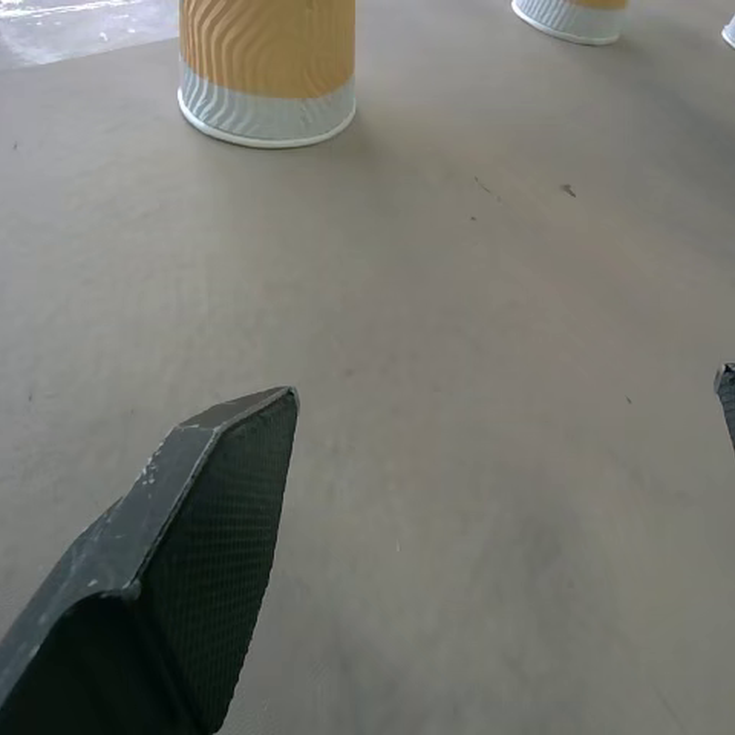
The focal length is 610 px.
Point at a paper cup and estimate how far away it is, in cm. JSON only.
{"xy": [267, 65], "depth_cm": 20.7}
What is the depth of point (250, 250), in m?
0.183
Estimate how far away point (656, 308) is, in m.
0.210
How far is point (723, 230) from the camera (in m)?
0.257
